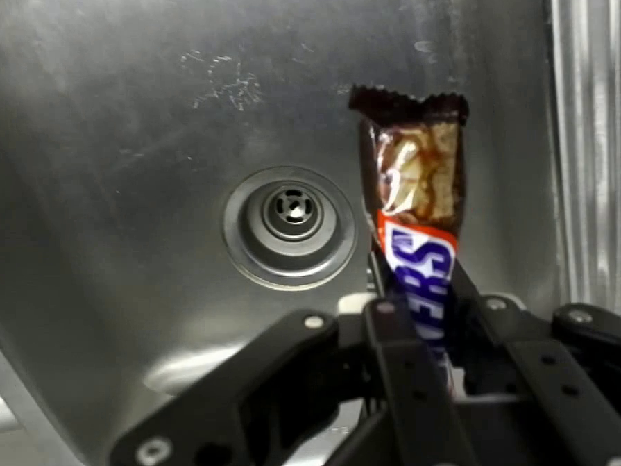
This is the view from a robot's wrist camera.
As far as I can tell, the spot at pixel 191,348 is 0.49m from the camera.
Relative to the camera, the spot at pixel 407,246 sits at a depth of 0.14m.
The range from the camera to the spot at pixel 601,416 is 0.08m.
Ranking the spot at pixel 77,278 and the spot at pixel 606,60 by depth, the farther comes out as the spot at pixel 77,278.
Taking depth into account, the spot at pixel 601,416 and the spot at pixel 77,278 are 0.44m apart.
The spot at pixel 334,298 has a depth from the camera of 0.46m.
The camera sees the spot at pixel 166,367 at a depth of 0.49m.
Measured point to point, the spot at pixel 191,348 and the spot at pixel 407,246 are 0.39m apart.
